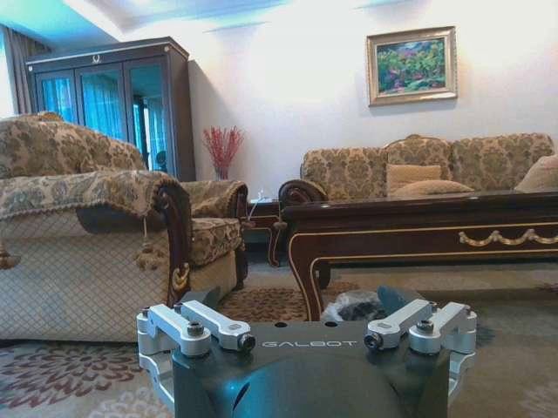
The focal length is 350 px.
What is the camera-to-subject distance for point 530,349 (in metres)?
1.129

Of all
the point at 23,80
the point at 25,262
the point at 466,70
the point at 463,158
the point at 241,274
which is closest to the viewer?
the point at 25,262

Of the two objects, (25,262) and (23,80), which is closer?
(25,262)

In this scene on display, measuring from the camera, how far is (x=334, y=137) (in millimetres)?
3390

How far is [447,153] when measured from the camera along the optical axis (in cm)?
296.6

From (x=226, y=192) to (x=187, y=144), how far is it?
1.697m

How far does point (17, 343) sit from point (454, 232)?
1.802m

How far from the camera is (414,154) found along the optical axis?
117.85 inches

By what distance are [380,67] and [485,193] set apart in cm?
246.9

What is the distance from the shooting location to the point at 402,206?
1206 millimetres

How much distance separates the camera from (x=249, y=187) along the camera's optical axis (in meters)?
3.498

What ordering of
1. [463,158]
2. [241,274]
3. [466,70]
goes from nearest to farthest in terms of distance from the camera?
[241,274] < [463,158] < [466,70]

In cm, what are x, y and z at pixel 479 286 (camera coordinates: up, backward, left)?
(-39.9, -187.2, -108.6)

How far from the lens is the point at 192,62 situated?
3.614 metres

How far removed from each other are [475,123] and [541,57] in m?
0.772

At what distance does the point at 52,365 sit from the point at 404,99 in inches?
129.42

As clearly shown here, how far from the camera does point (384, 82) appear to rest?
10.758 feet

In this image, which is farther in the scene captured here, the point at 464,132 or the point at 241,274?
the point at 464,132

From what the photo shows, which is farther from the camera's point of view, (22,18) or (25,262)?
(22,18)

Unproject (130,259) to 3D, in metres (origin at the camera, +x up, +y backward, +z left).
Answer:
(-0.165, -1.234, 0.543)

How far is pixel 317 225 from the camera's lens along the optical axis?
128.3 cm

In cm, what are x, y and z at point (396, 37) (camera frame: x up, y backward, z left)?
(166.3, -322.8, -109.0)

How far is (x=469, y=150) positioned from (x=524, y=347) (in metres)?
2.164
